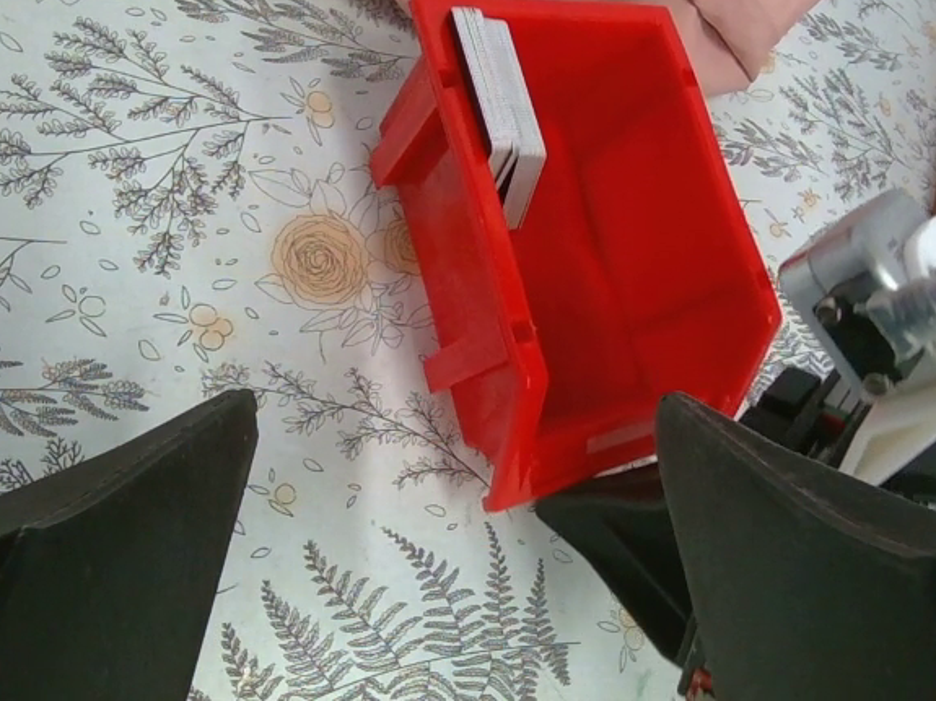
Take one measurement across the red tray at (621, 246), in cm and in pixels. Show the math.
Actual size ≈ 12.9 cm
Edges: (420, 267), (722, 156)
Size in the image = √((722 - 420)² + (267 - 156)²) = 322 px
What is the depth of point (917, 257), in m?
0.149
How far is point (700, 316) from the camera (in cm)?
29.5
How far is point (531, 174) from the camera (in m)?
0.246
